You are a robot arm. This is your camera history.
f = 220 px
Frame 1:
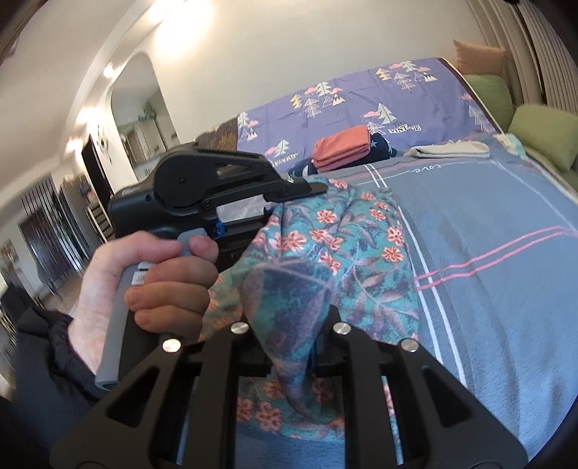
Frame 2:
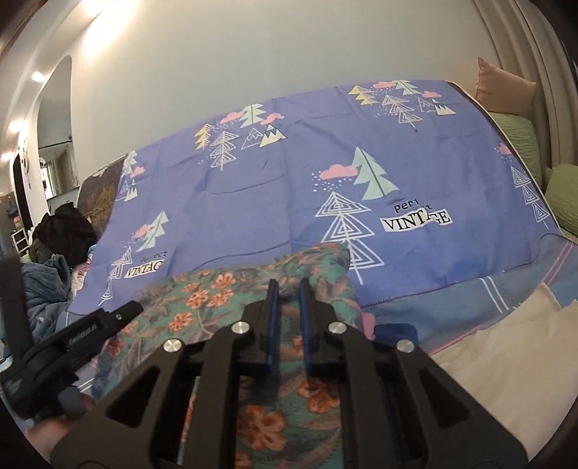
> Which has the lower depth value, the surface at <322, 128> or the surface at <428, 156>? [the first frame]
The surface at <428, 156>, it seems.
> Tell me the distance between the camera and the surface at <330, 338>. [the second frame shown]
7.2 cm.
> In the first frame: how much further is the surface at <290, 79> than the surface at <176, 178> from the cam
Close to 114.0 cm.
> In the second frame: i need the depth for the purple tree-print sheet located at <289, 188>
49.0 cm from the camera.
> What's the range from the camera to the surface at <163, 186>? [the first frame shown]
The depth is 12.8 cm.
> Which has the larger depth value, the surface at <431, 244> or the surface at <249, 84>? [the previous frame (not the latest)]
The surface at <249, 84> is deeper.
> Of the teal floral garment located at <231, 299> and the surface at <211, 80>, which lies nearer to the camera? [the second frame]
The teal floral garment located at <231, 299> is closest.
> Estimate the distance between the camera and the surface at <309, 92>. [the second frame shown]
Its depth is about 69.9 cm.
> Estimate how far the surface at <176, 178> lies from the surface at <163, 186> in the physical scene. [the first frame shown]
Close to 1.1 cm.
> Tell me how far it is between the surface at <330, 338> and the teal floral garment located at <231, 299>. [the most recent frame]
Somewhere around 7.1 cm.
